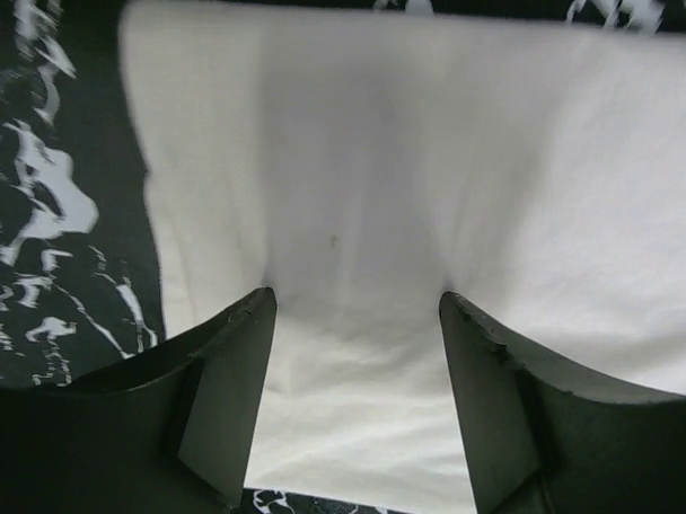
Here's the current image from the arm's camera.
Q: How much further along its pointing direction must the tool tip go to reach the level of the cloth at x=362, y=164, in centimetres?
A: 2.6 cm from the fingertips.
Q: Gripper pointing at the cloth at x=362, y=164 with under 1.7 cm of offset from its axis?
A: Nope
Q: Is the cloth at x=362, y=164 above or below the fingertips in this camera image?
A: The cloth at x=362, y=164 appears above the fingertips in the camera image.
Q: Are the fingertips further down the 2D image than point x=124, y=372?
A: Nope.
